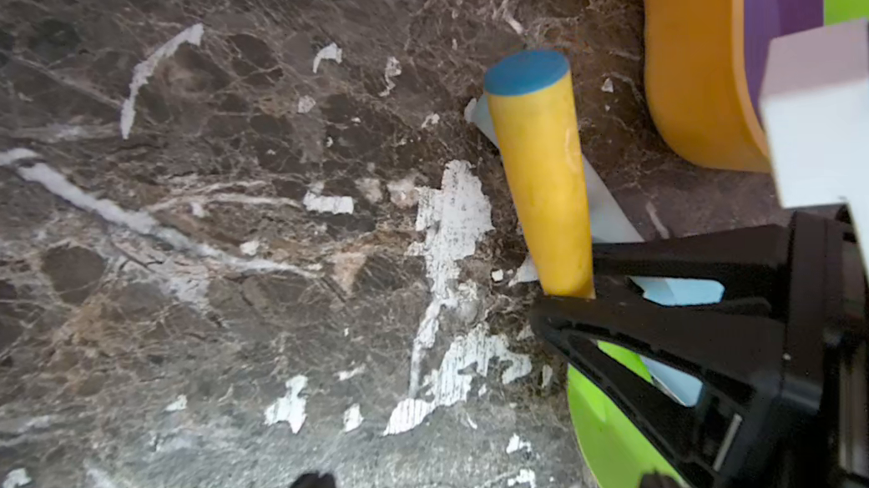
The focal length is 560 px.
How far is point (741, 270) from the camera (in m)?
0.182
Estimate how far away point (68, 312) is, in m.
0.173
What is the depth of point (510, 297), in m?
0.242
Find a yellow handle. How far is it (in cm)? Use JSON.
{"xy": [528, 82], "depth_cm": 17.7}
